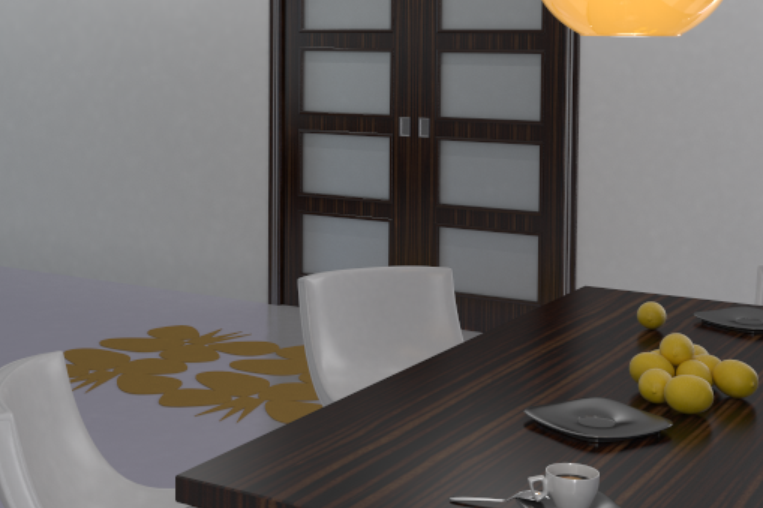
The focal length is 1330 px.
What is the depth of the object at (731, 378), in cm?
273.1
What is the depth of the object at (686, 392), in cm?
261.5
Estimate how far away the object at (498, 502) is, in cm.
210.9
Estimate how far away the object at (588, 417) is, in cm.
254.1
